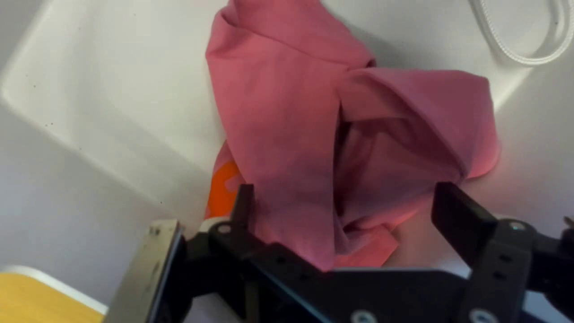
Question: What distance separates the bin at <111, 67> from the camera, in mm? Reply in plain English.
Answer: The camera sees the bin at <111, 67> at a depth of 204 millimetres.

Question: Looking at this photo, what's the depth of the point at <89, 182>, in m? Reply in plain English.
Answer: The point at <89, 182> appears at a camera distance of 0.201 metres.

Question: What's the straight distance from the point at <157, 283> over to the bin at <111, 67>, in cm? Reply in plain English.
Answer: The direct distance between the point at <157, 283> and the bin at <111, 67> works out to 16.7 centimetres.

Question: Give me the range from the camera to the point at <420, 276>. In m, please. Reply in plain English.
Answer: In this image, the depth of the point at <420, 276> is roughly 0.086 metres.

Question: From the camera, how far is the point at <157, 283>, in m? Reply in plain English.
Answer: The point at <157, 283> has a depth from the camera of 0.084 metres.

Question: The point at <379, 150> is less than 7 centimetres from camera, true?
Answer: no

